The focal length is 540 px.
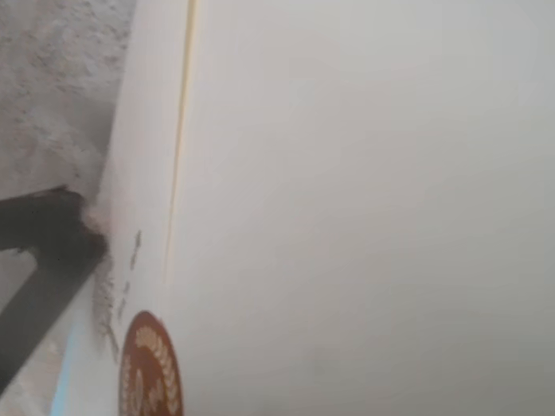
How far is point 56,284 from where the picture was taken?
0.126 meters

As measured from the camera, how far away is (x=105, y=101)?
130mm

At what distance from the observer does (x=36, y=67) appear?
0.144 metres

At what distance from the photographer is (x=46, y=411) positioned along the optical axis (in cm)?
17.1

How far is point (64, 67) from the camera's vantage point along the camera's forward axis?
0.137 meters

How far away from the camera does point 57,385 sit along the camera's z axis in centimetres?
16.4

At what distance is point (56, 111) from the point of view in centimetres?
14.2

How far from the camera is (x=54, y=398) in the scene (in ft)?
0.548
